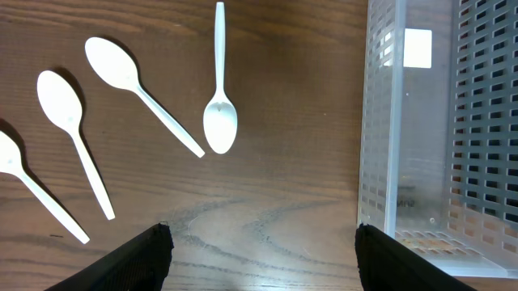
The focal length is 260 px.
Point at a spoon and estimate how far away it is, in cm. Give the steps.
Pixel: (114, 65)
Endpoints: (87, 40), (202, 154)
Apparent size = sqrt((202 - 87)^2 + (154 - 40)^2) = 162 px
Real size ≈ 17.5 cm
Depth = focal length * real size / apparent size = 260 * 17.5 / 162 = 28.1 cm
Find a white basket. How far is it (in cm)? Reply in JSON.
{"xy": [438, 191], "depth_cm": 30.8}
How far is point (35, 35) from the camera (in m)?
0.284
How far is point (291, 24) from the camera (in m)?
0.300
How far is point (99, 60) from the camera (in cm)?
28.2
